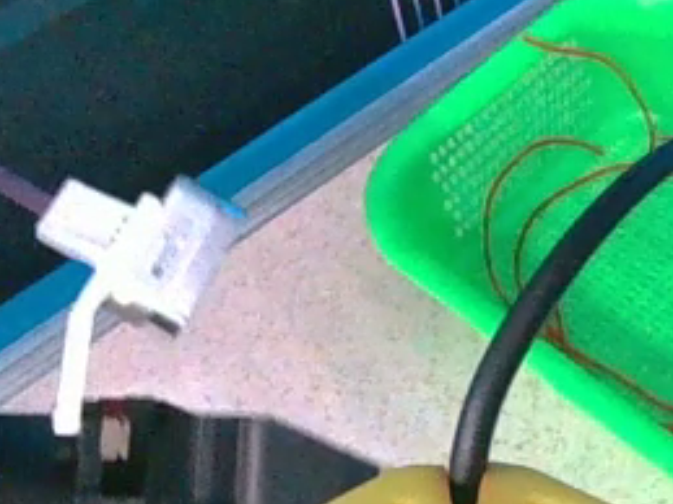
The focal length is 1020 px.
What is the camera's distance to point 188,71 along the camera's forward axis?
69.4 cm

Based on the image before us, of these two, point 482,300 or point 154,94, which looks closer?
point 482,300

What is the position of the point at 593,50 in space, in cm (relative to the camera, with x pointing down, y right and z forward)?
(-12.8, 16.4, 62.7)

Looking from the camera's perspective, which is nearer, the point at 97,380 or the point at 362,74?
the point at 97,380

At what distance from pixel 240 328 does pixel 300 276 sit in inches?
1.96

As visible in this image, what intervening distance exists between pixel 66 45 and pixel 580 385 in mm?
370

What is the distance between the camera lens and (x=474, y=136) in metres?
0.607

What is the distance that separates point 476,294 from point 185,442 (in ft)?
0.919

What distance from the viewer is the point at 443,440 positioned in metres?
0.578

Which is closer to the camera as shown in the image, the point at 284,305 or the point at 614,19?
the point at 614,19

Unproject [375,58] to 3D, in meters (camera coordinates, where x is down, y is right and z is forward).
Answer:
(-0.152, 0.031, 0.788)

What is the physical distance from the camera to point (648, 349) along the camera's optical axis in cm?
57.1

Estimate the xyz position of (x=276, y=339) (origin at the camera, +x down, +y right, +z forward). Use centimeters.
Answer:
(5.2, -3.5, 64.3)

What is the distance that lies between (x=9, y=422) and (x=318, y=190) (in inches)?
16.82

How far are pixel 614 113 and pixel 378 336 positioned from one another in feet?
0.712

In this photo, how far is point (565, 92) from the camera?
637mm

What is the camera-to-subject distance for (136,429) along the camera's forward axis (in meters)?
0.280

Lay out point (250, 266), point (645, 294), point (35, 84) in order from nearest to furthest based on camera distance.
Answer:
1. point (645, 294)
2. point (35, 84)
3. point (250, 266)

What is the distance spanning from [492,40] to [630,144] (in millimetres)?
176

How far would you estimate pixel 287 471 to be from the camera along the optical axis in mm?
249

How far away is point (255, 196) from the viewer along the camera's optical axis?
74.6cm

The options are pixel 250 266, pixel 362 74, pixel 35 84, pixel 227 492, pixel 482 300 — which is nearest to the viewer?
pixel 227 492

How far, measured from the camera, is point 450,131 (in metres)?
0.595
